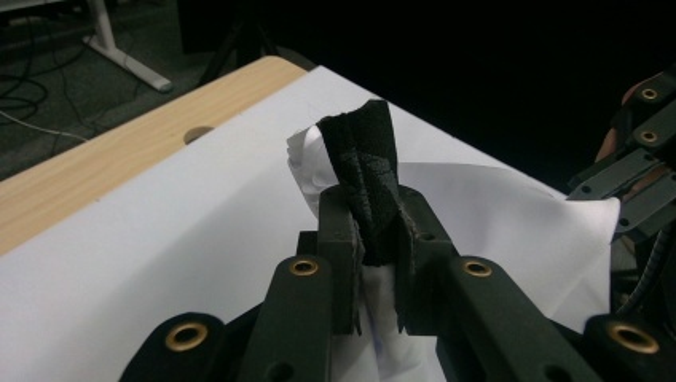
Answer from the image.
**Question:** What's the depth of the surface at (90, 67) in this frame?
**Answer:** Somewhere near 57.8 in.

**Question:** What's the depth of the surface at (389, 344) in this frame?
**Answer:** Somewhere near 3.3 in.

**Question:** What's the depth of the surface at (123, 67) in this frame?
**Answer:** Somewhere near 59.6 in.

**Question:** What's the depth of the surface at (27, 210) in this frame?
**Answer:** Somewhere near 12.9 in.

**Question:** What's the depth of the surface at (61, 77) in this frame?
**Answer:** Somewhere near 54.8 in.

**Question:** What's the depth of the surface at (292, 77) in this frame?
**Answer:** Somewhere near 23.1 in.

